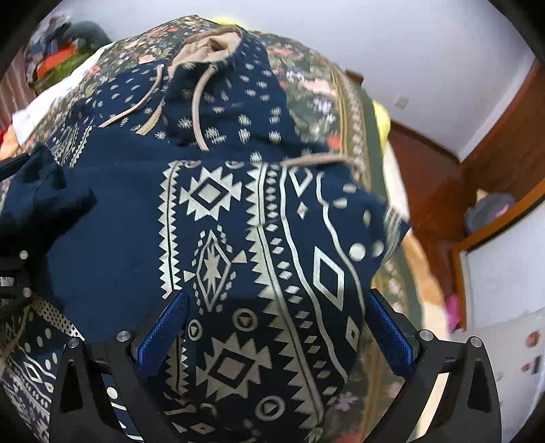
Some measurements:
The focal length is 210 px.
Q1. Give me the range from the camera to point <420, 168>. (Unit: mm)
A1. around 1170mm

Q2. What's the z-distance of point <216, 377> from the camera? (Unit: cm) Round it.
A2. around 8cm

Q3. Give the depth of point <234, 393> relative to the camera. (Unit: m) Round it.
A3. around 0.08m

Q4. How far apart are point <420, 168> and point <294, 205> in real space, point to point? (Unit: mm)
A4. around 1530mm

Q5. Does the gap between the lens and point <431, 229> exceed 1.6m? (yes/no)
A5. no

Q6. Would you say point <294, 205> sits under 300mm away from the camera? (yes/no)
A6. yes

